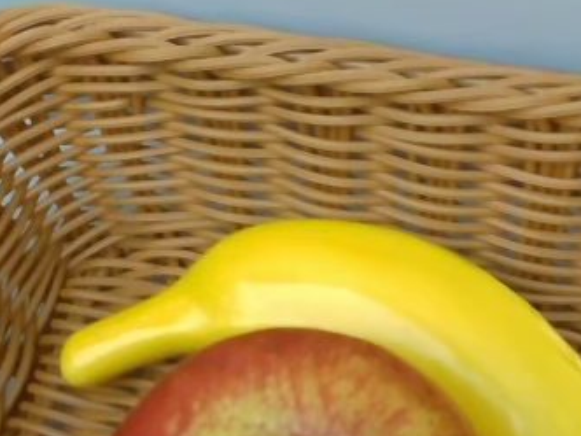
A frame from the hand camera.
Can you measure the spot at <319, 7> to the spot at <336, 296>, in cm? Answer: 7.6cm
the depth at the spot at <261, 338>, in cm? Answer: 18.7cm
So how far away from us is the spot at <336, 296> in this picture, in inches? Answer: 8.9in
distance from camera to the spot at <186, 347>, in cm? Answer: 24.4cm
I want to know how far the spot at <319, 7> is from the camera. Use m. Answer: 0.260m
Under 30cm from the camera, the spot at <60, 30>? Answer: yes
